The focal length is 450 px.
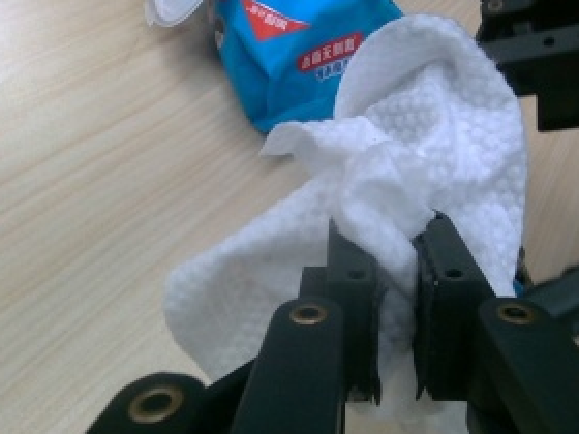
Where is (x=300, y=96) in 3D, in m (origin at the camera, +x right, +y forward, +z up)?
(0.007, 0.249, 0.067)

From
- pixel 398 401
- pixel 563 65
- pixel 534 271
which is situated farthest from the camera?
pixel 534 271

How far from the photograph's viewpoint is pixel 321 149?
100mm

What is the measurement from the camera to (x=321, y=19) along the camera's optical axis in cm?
24.1

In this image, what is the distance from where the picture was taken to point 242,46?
0.815 feet

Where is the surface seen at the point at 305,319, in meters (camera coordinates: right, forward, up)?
(0.003, 0.066, -0.015)

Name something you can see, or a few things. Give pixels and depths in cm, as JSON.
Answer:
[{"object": "crumpled white wet wipe", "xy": [422, 100], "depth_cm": 9.5}]

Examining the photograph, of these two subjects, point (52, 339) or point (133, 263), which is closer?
point (52, 339)

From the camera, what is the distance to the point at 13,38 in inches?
11.00

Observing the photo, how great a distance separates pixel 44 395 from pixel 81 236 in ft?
0.23

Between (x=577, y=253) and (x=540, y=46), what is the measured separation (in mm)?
196

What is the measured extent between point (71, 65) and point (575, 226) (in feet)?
1.10

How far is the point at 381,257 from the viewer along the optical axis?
0.278 ft

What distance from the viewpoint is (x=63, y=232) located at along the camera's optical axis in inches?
8.72

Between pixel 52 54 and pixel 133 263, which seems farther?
pixel 52 54

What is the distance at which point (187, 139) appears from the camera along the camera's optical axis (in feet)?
0.86

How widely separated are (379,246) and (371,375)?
0.92 inches

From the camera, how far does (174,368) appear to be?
7.74 inches
